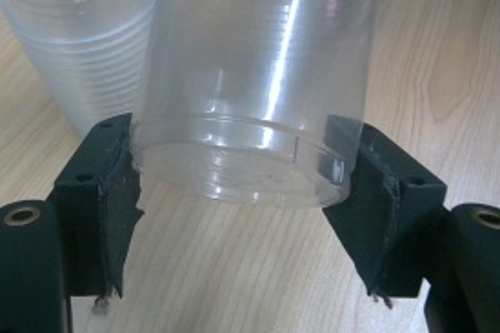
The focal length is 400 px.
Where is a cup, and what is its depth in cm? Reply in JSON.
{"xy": [257, 70], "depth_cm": 7.9}
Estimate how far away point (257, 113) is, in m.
0.08
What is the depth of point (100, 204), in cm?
7.5
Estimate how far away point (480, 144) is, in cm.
21.2
